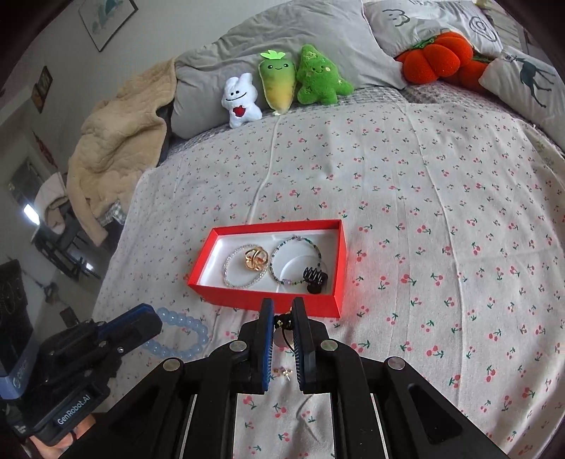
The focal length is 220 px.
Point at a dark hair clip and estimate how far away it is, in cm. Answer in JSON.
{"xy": [314, 278], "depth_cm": 20.4}
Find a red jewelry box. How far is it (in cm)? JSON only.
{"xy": [322, 305], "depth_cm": 20.1}
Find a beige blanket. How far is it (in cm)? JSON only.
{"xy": [120, 142], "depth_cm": 67.5}
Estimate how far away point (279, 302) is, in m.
0.21
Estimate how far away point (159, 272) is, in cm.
35.9
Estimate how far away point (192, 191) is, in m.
0.48
